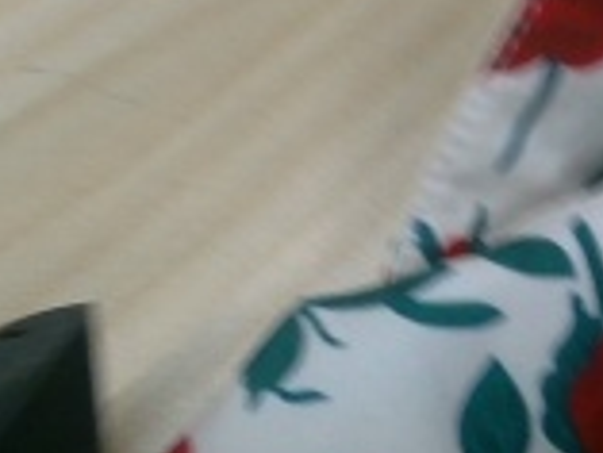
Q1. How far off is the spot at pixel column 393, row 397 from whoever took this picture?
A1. 7.6 centimetres

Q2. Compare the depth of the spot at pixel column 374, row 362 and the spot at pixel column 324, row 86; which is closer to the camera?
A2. The spot at pixel column 374, row 362

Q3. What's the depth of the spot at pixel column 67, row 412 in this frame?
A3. 8.3 centimetres

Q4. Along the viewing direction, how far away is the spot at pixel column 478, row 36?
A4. 14.6 centimetres

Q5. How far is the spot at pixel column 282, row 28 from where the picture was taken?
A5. 14.5 centimetres

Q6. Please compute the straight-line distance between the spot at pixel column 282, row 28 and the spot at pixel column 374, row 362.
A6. 8.2 centimetres

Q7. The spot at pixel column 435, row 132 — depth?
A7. 13.6 centimetres

